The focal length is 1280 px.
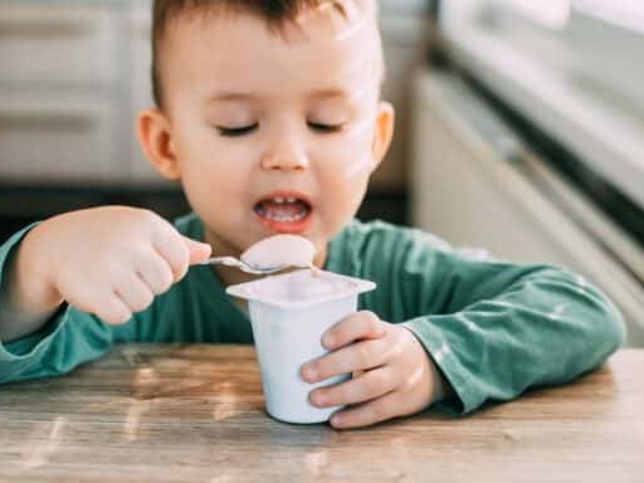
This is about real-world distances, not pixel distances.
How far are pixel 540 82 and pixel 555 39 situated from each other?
36 centimetres

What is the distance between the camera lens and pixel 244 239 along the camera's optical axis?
1.07m

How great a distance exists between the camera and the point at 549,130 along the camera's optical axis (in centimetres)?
206

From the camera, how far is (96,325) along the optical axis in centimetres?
100

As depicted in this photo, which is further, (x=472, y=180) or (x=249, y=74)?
(x=472, y=180)

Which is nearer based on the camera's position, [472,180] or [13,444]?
[13,444]

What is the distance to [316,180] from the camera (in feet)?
3.39

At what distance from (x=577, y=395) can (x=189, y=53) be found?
42 cm

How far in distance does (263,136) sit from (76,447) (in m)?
0.32

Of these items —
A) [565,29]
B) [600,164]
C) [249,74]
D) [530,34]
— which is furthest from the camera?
[530,34]

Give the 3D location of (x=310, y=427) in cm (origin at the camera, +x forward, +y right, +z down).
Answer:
(83, -1, 12)

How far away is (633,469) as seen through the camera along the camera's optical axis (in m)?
0.76

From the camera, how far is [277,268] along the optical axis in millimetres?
921

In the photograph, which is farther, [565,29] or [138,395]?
[565,29]

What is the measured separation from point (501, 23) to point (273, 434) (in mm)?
2494

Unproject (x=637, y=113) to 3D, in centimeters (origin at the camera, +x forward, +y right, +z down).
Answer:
(191, 47, -19)

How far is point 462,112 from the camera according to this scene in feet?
8.66

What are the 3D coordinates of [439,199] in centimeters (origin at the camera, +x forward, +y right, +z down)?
(285, 26, -9)

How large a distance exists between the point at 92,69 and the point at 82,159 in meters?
0.29

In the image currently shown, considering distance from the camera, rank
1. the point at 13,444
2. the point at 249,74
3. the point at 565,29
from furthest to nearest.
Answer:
the point at 565,29 → the point at 249,74 → the point at 13,444

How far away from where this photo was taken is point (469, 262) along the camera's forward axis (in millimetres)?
1165

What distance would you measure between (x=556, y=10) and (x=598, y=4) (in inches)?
15.3

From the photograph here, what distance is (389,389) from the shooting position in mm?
843
